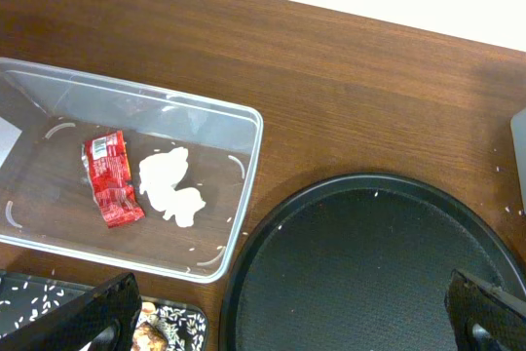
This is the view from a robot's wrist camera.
The Euclidean distance from the gripper fingertips to the red wrapper is 382 millimetres.
